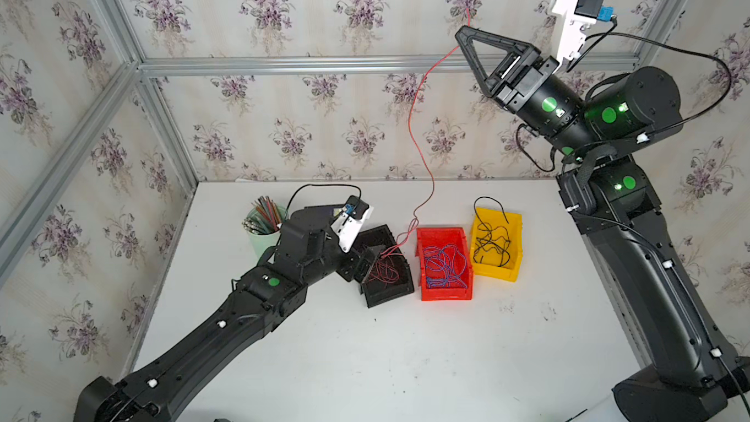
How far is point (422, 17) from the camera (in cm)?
91.8
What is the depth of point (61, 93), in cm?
76.2
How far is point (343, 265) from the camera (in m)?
0.698
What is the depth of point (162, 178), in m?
1.111
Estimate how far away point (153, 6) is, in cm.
88.1
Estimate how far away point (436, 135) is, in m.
1.169
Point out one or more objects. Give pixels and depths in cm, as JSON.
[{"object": "black wire", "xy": [492, 241], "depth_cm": 106.8}, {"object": "blue wire", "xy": [445, 265], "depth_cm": 100.3}, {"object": "red wire", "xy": [381, 269], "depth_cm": 101.4}, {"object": "yellow plastic bin", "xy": [496, 237], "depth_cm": 107.7}, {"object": "red plastic bin", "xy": [445, 264], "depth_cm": 100.5}, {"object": "coloured pencils bundle", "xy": [265, 216], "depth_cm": 97.4}]
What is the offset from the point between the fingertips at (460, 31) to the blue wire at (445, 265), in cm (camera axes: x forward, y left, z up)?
55.2, -8.5, -32.7
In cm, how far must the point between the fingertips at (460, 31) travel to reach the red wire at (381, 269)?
66.1
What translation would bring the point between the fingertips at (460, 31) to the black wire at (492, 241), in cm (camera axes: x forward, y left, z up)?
61.7, -22.0, -26.9
